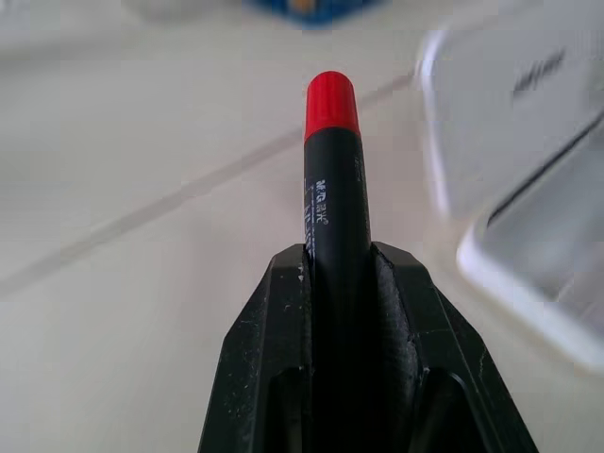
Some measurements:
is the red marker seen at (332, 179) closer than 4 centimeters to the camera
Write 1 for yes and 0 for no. 0
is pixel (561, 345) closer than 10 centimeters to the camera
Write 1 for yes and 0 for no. 0
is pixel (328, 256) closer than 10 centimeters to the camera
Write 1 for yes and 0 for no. 1
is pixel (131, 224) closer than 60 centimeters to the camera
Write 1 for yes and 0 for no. 1
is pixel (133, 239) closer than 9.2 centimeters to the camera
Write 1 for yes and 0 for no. 0
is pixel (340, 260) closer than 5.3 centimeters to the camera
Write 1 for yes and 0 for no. 0
